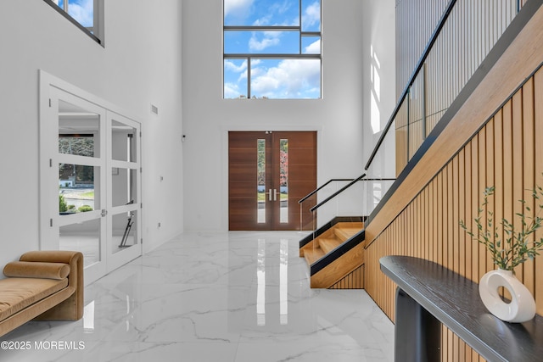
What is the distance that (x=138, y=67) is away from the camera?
5809mm

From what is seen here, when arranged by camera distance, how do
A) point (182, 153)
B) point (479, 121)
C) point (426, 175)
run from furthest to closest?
point (182, 153), point (426, 175), point (479, 121)

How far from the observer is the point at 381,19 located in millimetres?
7133

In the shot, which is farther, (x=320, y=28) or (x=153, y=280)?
(x=320, y=28)

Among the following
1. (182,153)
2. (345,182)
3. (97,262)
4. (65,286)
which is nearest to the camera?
(65,286)

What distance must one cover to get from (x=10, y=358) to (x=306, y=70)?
8030 millimetres

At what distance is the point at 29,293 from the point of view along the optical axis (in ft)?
8.36

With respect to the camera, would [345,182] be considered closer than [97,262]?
No

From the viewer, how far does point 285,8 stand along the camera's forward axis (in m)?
8.62

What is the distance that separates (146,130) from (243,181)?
3.07 meters

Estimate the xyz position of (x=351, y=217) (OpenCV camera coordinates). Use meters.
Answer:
(1.27, 0.58, 5.25)

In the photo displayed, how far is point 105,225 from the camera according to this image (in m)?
4.70

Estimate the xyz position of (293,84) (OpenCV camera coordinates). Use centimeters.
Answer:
(59, -252, 863)

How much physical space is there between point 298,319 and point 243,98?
21.2 ft

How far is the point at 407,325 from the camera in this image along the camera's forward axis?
6.82 ft

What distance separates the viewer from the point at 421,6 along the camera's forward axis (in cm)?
541

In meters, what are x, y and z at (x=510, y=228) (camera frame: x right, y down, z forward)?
(1.16, 0.23, 1.61)

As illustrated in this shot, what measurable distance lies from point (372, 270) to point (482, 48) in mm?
2395

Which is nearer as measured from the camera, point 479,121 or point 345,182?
point 479,121

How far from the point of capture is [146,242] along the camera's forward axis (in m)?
6.05

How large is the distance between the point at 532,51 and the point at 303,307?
2.80 metres

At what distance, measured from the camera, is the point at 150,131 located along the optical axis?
20.7ft

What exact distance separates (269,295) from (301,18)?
24.4 ft
